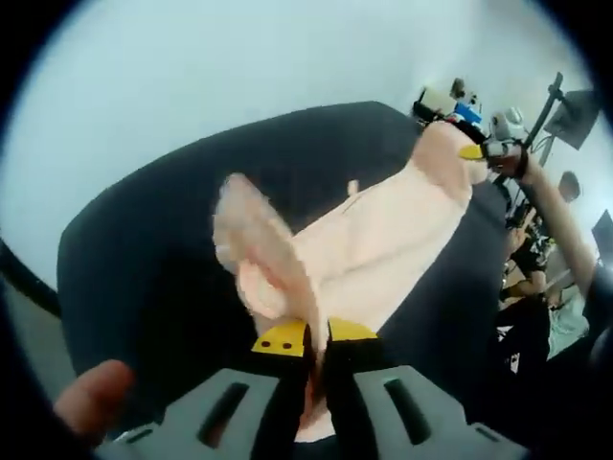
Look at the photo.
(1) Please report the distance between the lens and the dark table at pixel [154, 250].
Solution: Approximately 21.2 centimetres.
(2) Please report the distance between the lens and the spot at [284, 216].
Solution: Approximately 27.7 centimetres.
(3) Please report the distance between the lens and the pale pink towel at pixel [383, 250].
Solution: Approximately 23.8 centimetres.
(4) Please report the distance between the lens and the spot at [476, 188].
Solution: Approximately 44.1 centimetres.
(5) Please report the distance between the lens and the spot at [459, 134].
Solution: Approximately 30.8 centimetres.
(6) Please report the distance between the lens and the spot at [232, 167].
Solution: Approximately 32.5 centimetres.
